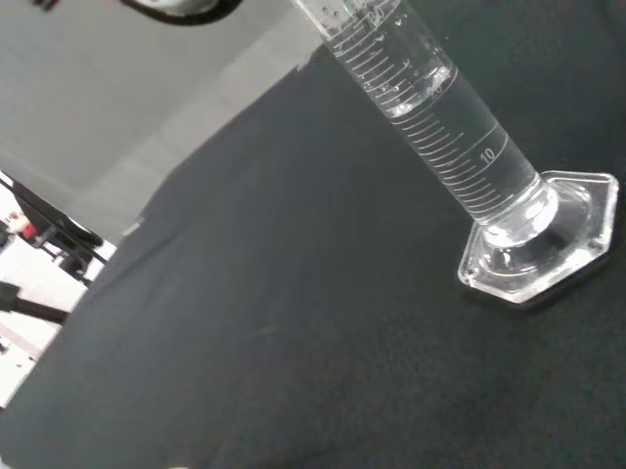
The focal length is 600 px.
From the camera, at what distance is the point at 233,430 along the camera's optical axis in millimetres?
284

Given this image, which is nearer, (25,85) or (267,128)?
(267,128)

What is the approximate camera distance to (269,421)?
26.7cm

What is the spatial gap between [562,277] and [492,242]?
0.099 ft

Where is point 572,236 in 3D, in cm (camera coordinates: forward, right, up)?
(20.1, 8.6, 0.0)

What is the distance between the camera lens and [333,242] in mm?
349

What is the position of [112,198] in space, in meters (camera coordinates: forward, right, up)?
(2.211, -0.745, 0.136)

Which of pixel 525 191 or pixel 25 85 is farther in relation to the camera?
pixel 25 85

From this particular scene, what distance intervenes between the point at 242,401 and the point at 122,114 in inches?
71.21

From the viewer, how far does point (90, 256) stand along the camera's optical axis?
3.59m

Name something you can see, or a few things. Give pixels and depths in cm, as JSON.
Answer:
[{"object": "cylinder", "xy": [430, 107], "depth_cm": 18.5}]

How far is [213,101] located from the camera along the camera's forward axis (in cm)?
187.4

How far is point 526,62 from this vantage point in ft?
1.09

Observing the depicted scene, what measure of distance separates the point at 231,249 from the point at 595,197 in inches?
12.50

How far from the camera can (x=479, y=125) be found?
0.628 ft

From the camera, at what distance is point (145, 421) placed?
36.5 cm

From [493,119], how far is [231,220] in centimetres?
36.5

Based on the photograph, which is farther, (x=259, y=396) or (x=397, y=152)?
(x=397, y=152)
